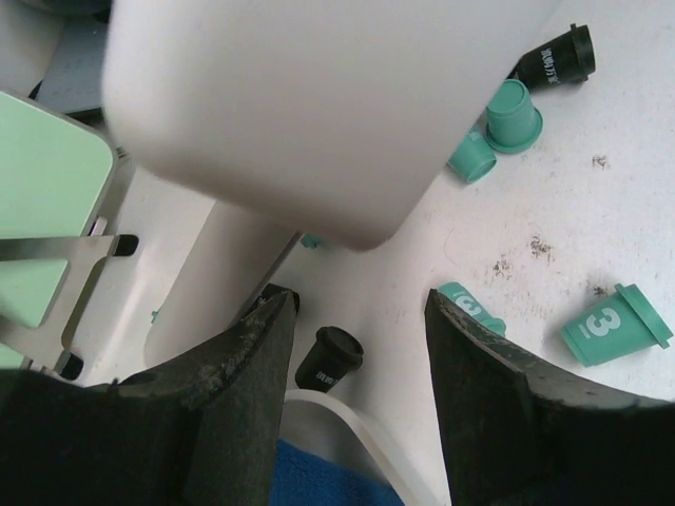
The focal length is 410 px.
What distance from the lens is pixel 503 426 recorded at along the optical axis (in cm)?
8.0

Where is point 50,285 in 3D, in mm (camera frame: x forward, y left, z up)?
(378, 266, -28)

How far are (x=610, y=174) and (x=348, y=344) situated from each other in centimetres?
19.6

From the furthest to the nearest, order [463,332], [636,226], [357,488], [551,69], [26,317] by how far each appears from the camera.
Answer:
[26,317]
[551,69]
[636,226]
[357,488]
[463,332]

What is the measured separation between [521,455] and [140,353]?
0.38 m

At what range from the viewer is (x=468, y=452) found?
3.91 inches

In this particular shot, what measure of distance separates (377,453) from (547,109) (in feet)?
0.81

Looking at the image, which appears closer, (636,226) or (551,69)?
(636,226)

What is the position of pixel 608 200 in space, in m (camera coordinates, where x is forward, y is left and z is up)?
(0.249, -0.164, 0.033)

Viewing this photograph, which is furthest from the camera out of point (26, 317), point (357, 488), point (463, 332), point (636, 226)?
point (26, 317)

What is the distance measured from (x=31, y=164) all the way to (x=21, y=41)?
270 millimetres

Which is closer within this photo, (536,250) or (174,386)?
(174,386)

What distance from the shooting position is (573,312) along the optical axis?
0.24 meters

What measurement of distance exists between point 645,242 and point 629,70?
0.389ft

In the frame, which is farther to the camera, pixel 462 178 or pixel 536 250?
pixel 462 178

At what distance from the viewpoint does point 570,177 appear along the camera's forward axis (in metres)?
0.26

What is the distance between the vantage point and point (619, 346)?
8.03 inches

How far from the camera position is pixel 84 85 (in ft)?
1.58

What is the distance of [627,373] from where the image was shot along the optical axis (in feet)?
0.72

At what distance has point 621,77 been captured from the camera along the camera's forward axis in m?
0.27

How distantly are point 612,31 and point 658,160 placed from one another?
103 millimetres

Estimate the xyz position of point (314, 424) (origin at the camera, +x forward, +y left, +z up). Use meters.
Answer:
(0.239, 0.013, -0.099)

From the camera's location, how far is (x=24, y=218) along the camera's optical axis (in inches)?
14.44
